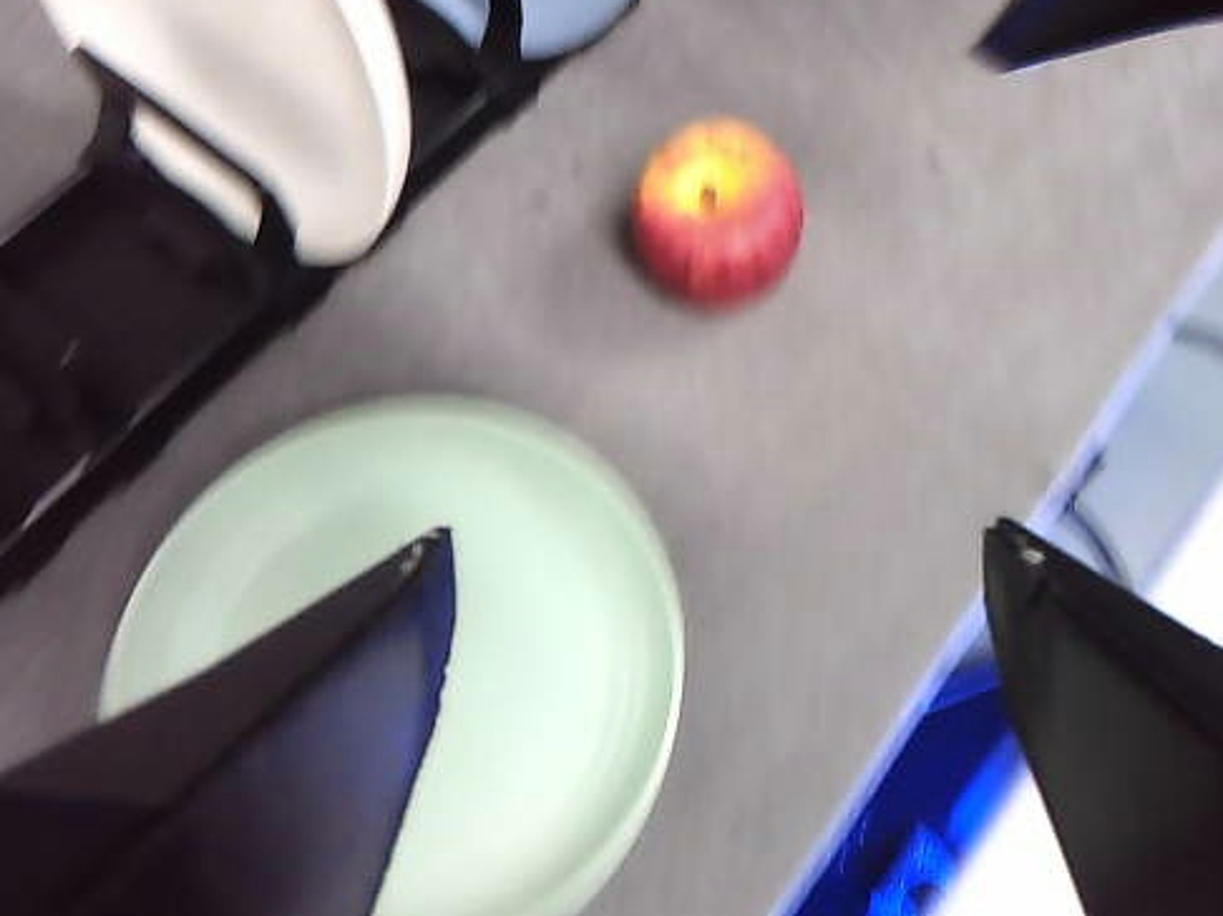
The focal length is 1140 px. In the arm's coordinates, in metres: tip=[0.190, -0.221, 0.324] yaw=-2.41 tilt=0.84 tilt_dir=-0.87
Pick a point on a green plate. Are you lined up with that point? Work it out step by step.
Green plate: at (562, 700)
Going straight down, the gripper lands at: (695, 811)
Error right in the image ≈ -0.049 m
Error up in the image ≈ 0.036 m
Image right, in the arm's axes = (cos(yaw), sin(yaw)) = (cos(-2.41), sin(-2.41)) = (-0.744, -0.668)
Image up, in the arm's axes = (-sin(yaw), cos(yaw)) = (0.668, -0.744)
Move = error right * image right + error up * image up = -0.049 * (-0.744, -0.668) + 0.036 * (0.668, -0.744) = (0.061, 0.006) m
Target = tip + move = (0.190, -0.221) + (0.061, 0.006) = (0.251, -0.215) m
Length of the move = sqrt(0.061^2 + 0.006^2) = 0.061 m
Lined up (within 0.02 m)? 0.061 >= 0.02, so no
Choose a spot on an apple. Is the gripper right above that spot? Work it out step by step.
Apple: at (718, 210)
Going straight down, the gripper lands at: (695, 811)
Error right in the image ≈ 0.008 m
Error up in the image ≈ 0.212 m
Image right, in the arm's axes = (cos(yaw), sin(yaw)) = (cos(-2.41), sin(-2.41)) = (-0.744, -0.668)
Image up, in the arm's axes = (-sin(yaw), cos(yaw)) = (0.668, -0.744)
Move = error right * image right + error up * image up = 0.008 * (-0.744, -0.668) + 0.212 * (0.668, -0.744) = (0.136, -0.163) m
Target = tip + move = (0.190, -0.221) + (0.136, -0.163) = (0.326, -0.384) m
Length of the move = sqrt(0.136^2 + (-0.163)^2) = 0.212 m
Lined up (within 0.02 m)? 0.212 >= 0.02, so no
